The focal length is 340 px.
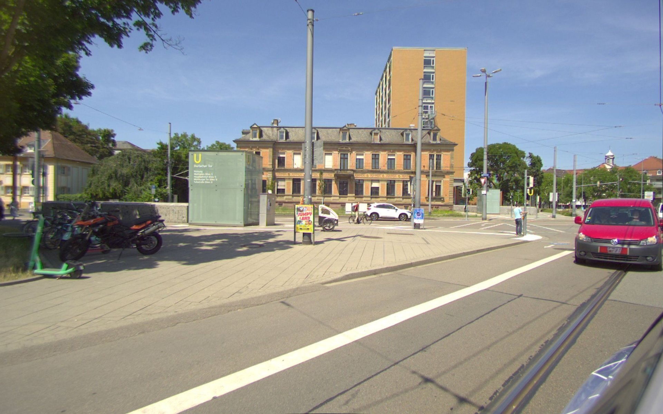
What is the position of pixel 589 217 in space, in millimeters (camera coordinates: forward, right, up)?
(9833, 7520, -390)

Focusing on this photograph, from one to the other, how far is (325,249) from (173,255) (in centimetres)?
400

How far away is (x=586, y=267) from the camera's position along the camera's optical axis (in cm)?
838

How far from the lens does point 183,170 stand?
64.8ft

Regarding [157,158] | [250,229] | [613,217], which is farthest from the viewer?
[157,158]

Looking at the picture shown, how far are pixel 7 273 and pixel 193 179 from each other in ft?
44.7

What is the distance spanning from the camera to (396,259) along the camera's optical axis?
8.65m

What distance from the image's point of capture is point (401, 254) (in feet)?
31.3

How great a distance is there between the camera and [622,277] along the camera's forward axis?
24.5 ft

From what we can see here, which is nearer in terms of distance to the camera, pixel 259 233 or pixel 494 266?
pixel 494 266

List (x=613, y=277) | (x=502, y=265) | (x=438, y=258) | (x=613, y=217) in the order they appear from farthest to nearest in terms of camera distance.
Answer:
(x=613, y=217) → (x=438, y=258) → (x=502, y=265) → (x=613, y=277)

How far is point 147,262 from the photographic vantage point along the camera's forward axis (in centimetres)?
771

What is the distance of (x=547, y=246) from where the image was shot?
42.8 feet

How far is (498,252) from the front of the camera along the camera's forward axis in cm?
1116

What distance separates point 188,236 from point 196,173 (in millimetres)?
7244

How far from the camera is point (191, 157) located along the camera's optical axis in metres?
19.5

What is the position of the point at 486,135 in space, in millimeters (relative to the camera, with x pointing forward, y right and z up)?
(33328, 15452, 6288)

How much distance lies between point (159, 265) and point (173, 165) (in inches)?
2048

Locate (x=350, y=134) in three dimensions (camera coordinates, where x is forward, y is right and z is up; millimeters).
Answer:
(57682, 3900, 11054)

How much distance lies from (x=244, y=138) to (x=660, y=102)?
1971 inches

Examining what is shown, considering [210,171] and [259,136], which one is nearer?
[210,171]

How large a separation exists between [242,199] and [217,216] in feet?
5.75

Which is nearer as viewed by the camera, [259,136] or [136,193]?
[136,193]
